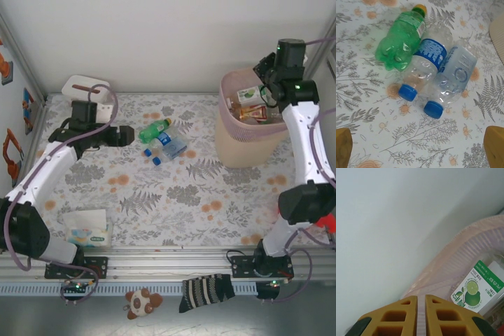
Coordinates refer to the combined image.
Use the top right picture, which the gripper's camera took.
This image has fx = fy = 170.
**Is the green bottle at (401, 39) leftward or rightward of the gripper?**
Left

**The blue-labelled bottle at (425, 66) — left of the gripper or not?**
No

**How much reach is still needed along the approach axis to get level with the blue-labelled bottle at (425, 66)? No need to be exact.**
8 in

